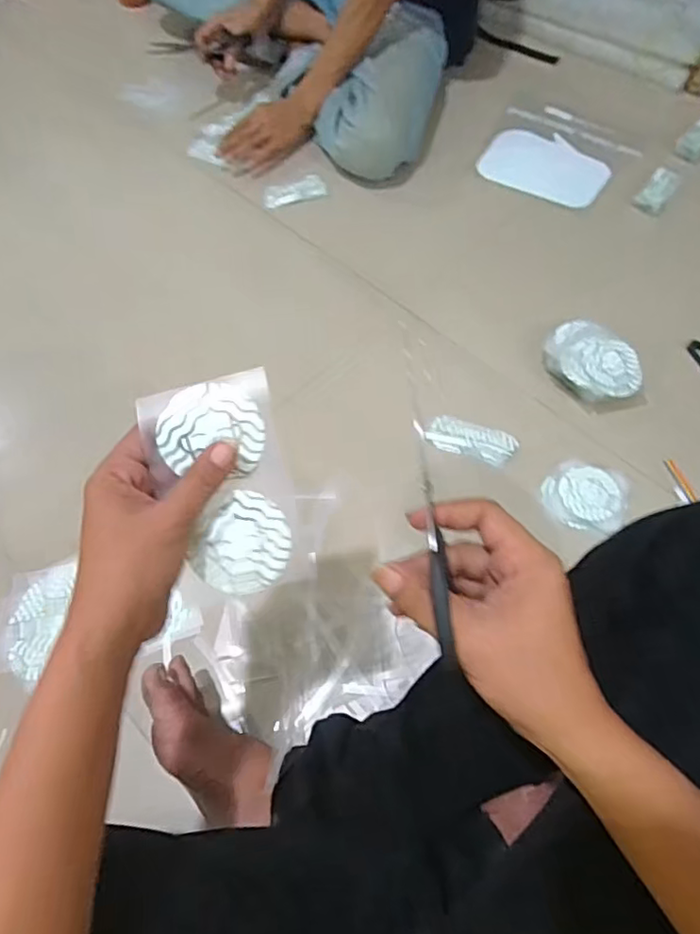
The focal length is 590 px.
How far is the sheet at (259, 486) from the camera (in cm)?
39.2
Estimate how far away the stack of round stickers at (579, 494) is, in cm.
71.1
